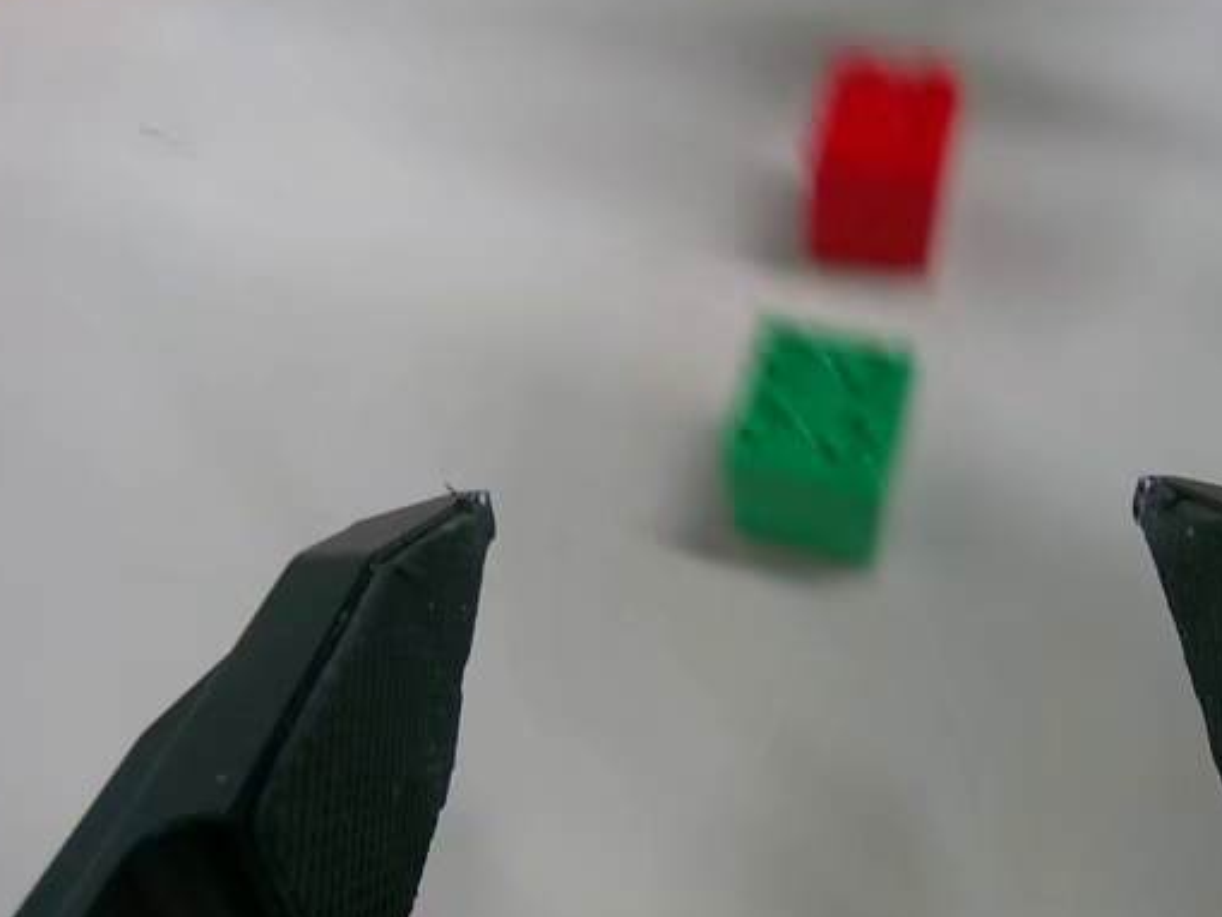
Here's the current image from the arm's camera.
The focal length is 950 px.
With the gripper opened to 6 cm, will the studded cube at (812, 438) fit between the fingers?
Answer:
Yes.
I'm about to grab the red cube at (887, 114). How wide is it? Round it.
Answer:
3 cm.
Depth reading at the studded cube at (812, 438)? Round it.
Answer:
17 cm.
